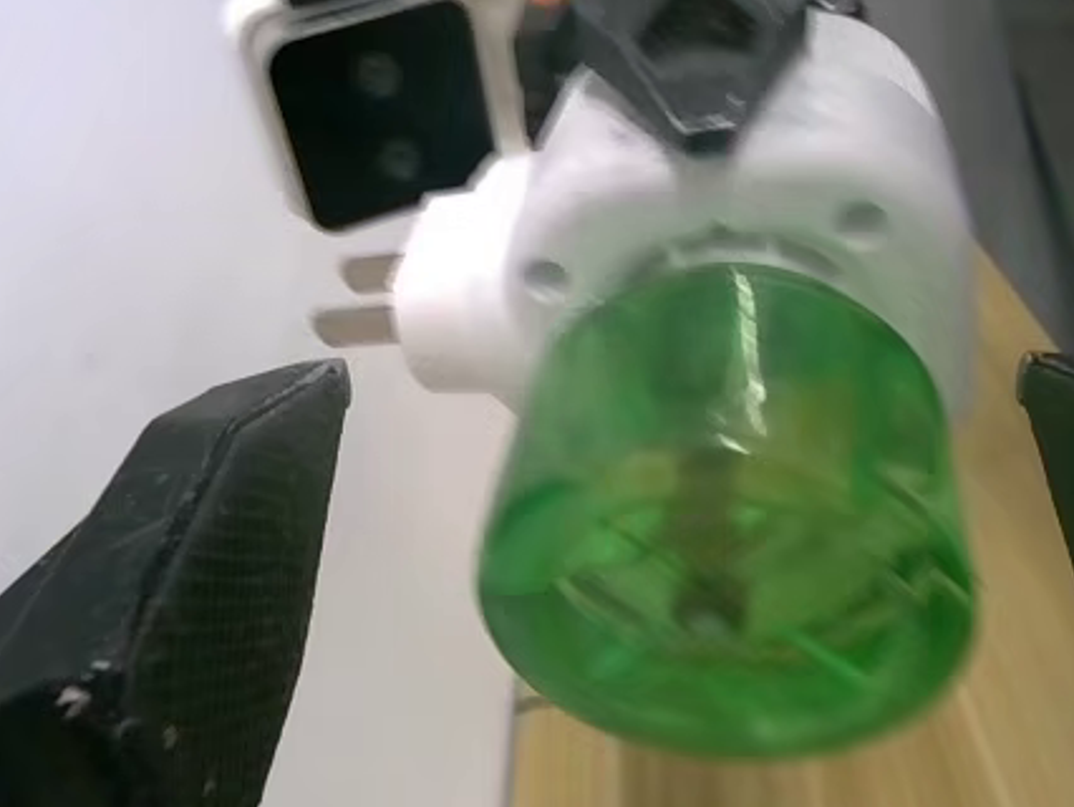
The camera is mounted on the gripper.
Looking at the picture, what's the actual width of the green liquid bottle seen at (651,591), in centimetres? A rough figure will do.
4 centimetres
